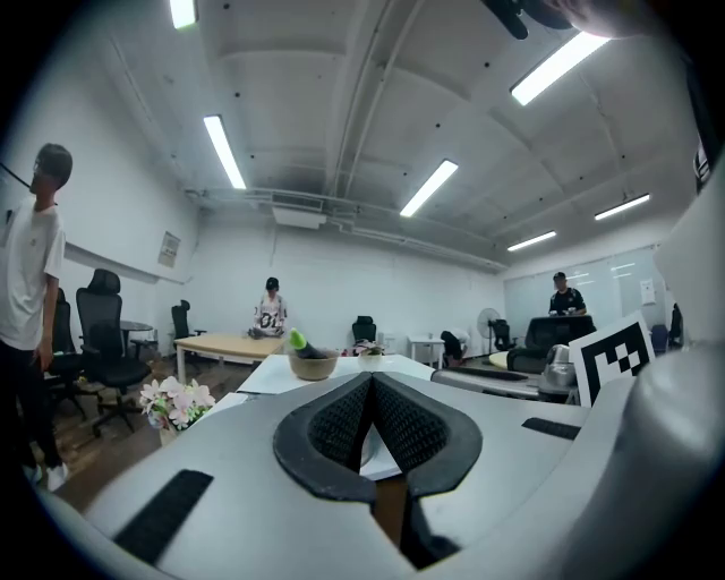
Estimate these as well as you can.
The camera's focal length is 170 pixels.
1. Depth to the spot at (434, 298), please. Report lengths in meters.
Maybe 4.05 m.
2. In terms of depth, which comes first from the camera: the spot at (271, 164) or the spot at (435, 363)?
It looks like the spot at (271, 164) is nearer.
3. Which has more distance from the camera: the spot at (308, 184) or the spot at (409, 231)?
Looks like the spot at (409, 231).
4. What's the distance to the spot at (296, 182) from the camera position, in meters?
Maybe 2.86 m.
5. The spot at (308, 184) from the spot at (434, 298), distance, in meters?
roughly 3.76 m
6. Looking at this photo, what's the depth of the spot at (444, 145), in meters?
Maybe 2.06 m.
